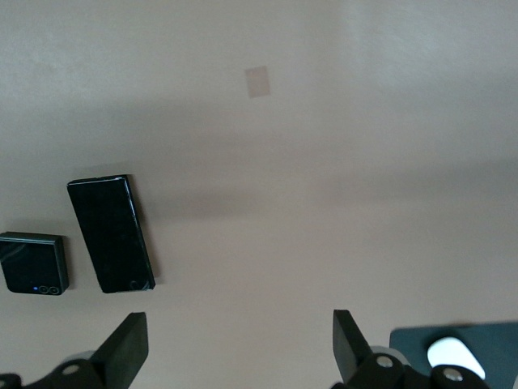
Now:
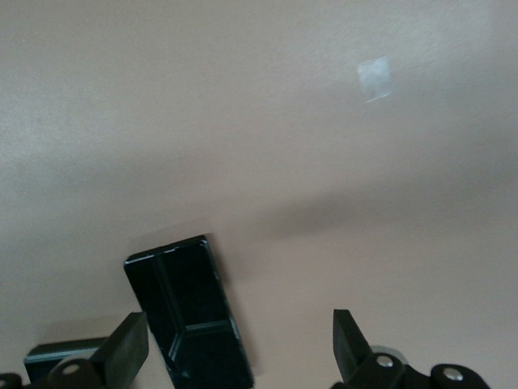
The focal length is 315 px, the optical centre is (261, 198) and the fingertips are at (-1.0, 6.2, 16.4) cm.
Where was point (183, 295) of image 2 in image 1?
[106, 214]
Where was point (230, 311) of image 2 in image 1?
[139, 231]
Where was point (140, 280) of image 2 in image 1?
[77, 198]
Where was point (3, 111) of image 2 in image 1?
out of view
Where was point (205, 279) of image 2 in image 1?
[123, 205]
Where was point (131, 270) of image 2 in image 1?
[71, 190]
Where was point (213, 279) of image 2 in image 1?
[128, 206]
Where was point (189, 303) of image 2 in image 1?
[109, 220]
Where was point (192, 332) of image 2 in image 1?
[111, 241]
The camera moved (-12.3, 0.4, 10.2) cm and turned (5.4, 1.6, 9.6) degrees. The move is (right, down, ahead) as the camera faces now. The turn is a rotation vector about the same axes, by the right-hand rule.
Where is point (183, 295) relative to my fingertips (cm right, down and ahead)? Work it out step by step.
Match in image 1: (106, 214)
Lens distortion: small
Corrected for the turn = (106, 214) rotated by (-5.4, -1.6, -9.6) degrees = (100, 272)
Disparity in x = 100 - 183 = -83 px
Pixels from centre = 100 - 261 = -161 px
Depth = (focal length · move right - pixels from centre · move ahead) / disparity = (315 · (-12.3) - (-161) · 10.2) / (-83) = (-3874.5 - (-1642.2)) / (-83) = -2232.3 / (-83) = 26.9 cm
Right of the camera = (x - centre x) · depth / focal length = (183 - 261) · 26.9 / 315 = -6.7 cm
Down from the camera = (y - centre y) · depth / focal length = (295 - 198) · 26.9 / 315 = 8.3 cm
From the fingertips = (right, down, depth) - fingertips = (-6.7, 8.3, 26.9) - (-1.0, 6.2, 16.4) = (-5.7, 2.1, 10.5) cm
Between the fingers? no
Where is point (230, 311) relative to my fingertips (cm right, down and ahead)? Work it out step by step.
Match in image 1: (139, 231)
Lens distortion: small
Corrected for the turn = (139, 231) rotated by (-5.4, -1.6, -9.6) degrees = (137, 283)
Disparity in x = 137 - 230 = -93 px
Pixels from centre = 137 - 261 = -124 px
Depth = (focal length · move right - pixels from centre · move ahead) / disparity = (315 · (-12.3) - (-124) · 10.2) / (-93) = (-3874.5 - (-1264.8)) / (-93) = -2609.7 / (-93) = 28.1 cm
Right of the camera = (x - centre x) · depth / focal length = (230 - 261) · 28.1 / 315 = -2.8 cm
Down from the camera = (y - centre y) · depth / focal length = (311 - 198) · 28.1 / 315 = 10.1 cm
From the fingertips = (right, down, depth) - fingertips = (-2.8, 10.1, 28.1) - (-1.0, 6.2, 16.4) = (-1.8, 3.9, 11.7) cm
Between the fingers? no
